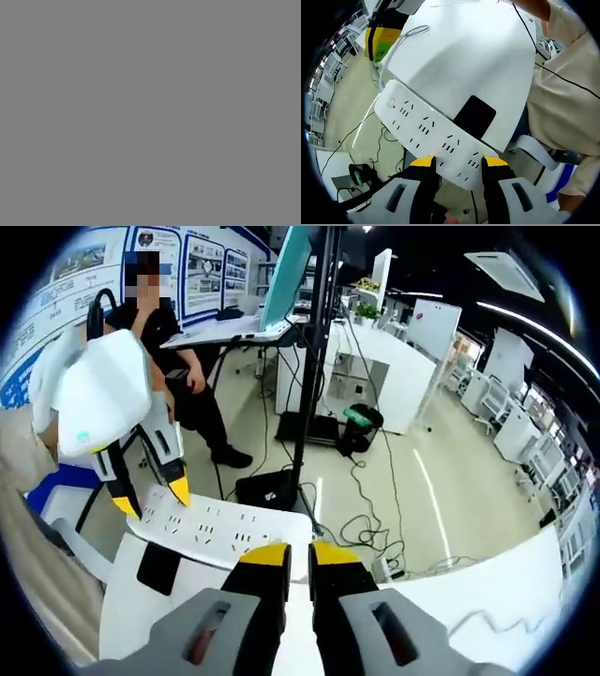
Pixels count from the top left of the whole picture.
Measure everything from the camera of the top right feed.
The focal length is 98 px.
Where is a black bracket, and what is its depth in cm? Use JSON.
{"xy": [475, 116], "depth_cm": 14.7}
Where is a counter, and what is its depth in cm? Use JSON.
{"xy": [473, 56], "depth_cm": 18.0}
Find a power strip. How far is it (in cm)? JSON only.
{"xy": [436, 135], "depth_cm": 12.7}
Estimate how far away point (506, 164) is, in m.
0.076
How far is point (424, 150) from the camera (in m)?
0.122
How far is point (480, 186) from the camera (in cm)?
11.2
